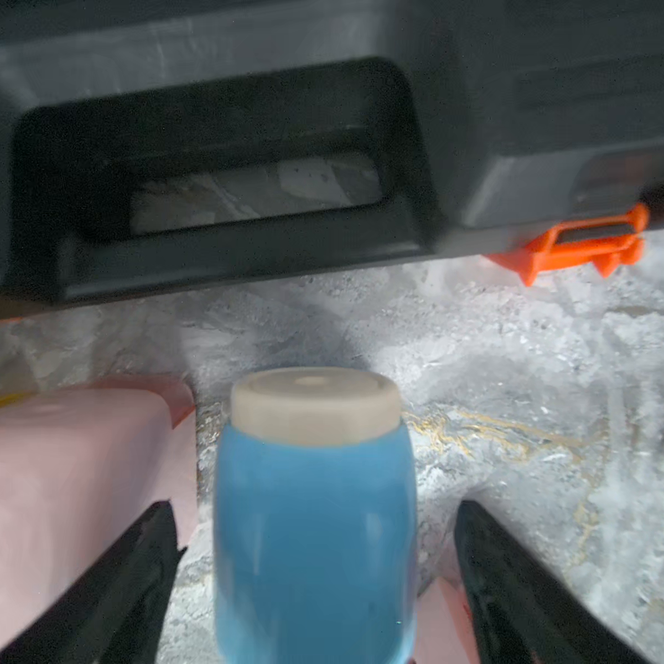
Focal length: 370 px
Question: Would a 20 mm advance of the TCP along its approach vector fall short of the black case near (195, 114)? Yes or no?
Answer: yes

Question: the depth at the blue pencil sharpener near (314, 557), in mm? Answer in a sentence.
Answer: The blue pencil sharpener near (314, 557) is at a depth of 84 mm.

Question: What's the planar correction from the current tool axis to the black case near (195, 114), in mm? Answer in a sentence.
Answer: Along its own axes, the gripper should go toward the black case near (195, 114) by 35 mm to the left and 88 mm up.

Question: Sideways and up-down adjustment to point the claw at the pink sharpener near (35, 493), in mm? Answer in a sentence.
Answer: The lateral and vertical move bringing the gripper in line with the pink sharpener near (35, 493) is 69 mm to the left and 10 mm up.

